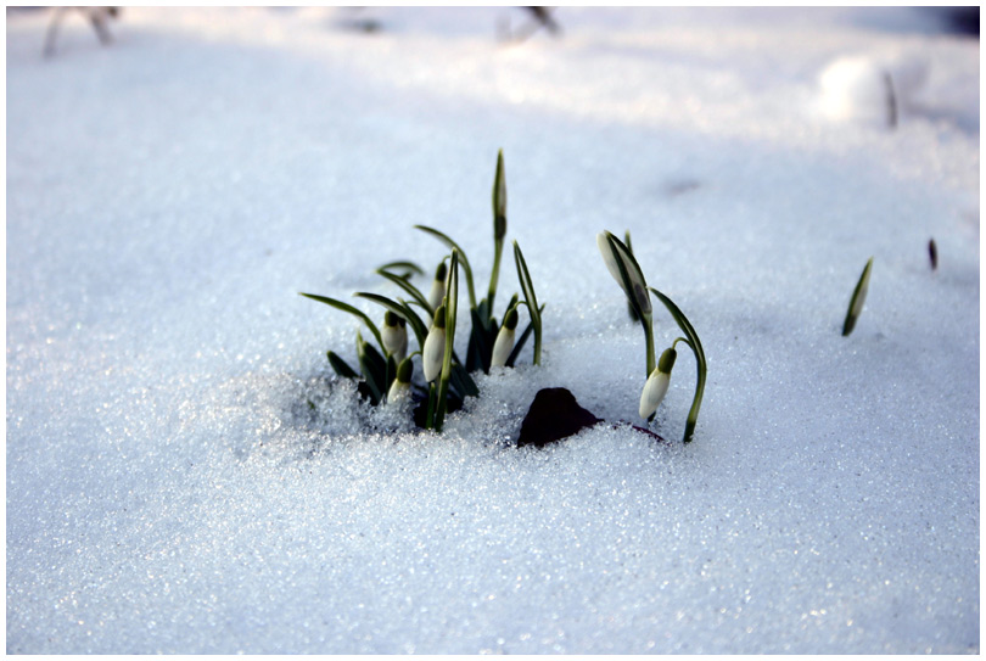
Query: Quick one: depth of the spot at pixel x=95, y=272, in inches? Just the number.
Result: 18.6
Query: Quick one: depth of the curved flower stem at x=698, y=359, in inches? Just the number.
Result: 13.5
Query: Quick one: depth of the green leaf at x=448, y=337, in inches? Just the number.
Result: 13.5
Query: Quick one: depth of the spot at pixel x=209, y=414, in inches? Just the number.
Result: 15.3
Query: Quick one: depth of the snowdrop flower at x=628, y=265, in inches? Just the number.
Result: 13.2
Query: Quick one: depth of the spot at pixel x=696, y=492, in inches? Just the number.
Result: 13.7
